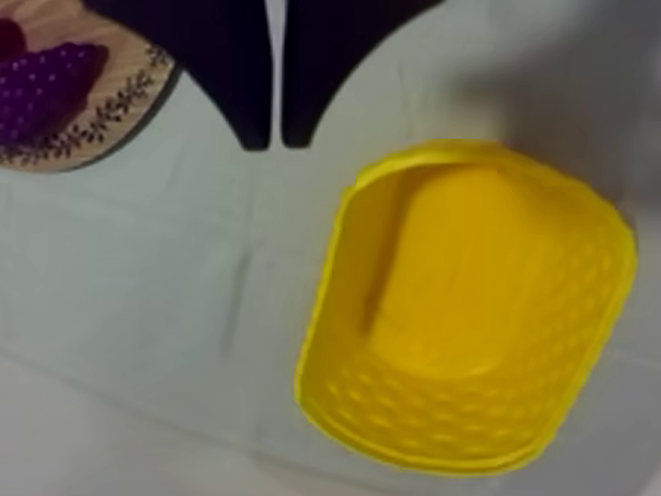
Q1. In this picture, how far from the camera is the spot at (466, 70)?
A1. About 39.9 cm.

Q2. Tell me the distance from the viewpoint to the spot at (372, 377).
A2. About 46.4 cm.

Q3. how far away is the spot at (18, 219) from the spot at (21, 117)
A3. About 14.1 cm.

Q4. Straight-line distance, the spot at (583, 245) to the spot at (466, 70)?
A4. About 15.4 cm.

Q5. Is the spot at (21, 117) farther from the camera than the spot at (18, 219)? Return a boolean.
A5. False

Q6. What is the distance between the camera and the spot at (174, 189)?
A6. About 46.8 cm.

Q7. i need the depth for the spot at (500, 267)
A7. About 44.6 cm.

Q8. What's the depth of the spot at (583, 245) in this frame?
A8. About 39.0 cm.

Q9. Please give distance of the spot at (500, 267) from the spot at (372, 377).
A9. About 13.7 cm.

